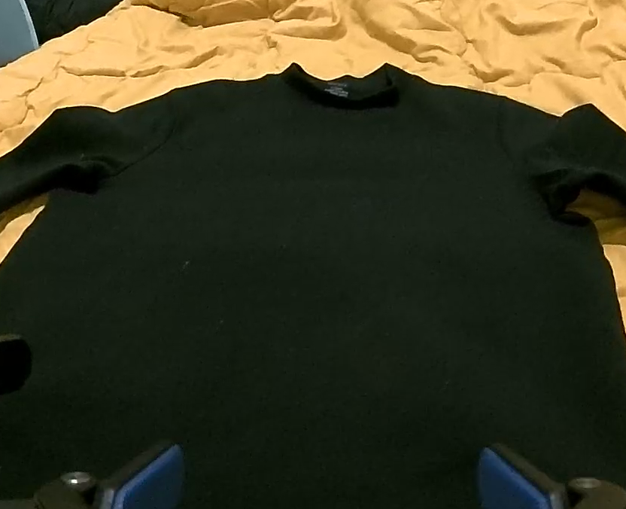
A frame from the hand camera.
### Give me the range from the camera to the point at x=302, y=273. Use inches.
15.9 inches from the camera.

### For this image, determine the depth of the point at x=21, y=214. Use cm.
I'd estimate 54.3 centimetres.

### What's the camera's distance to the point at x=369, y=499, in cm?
Close to 25.4 centimetres.

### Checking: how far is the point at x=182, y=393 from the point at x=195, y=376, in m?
Estimated: 0.015 metres.

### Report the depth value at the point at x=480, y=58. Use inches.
Maybe 30.4 inches.

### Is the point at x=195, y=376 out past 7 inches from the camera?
yes

